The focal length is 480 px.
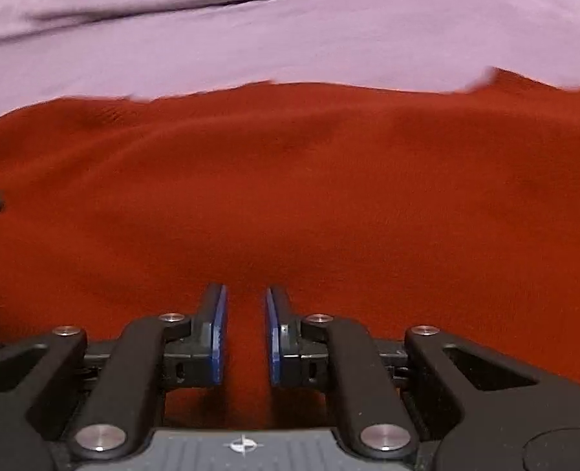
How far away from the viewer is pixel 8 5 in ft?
2.257

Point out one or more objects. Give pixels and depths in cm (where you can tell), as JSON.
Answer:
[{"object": "purple bed sheet", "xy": [300, 47], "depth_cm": 42.7}, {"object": "red knitted garment", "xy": [333, 197]}]

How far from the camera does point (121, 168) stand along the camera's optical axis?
0.665ft

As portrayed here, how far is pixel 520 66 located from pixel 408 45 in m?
0.105

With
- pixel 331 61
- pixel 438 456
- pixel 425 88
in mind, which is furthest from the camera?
pixel 331 61

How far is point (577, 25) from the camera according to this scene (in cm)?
39.4

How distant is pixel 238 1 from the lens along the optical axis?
22.86 inches

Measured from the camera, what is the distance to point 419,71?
0.357m

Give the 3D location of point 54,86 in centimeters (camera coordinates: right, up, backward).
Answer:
(-25.1, 15.7, -45.5)

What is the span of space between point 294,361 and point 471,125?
167 millimetres

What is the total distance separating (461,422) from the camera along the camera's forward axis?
6.3 centimetres

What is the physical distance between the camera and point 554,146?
0.676 ft

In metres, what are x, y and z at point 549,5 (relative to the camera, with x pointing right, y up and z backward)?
(0.302, 0.247, -0.443)

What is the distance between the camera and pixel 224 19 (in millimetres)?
532

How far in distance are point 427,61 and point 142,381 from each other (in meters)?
0.364

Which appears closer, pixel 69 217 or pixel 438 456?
pixel 438 456

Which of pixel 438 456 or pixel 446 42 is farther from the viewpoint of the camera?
pixel 446 42
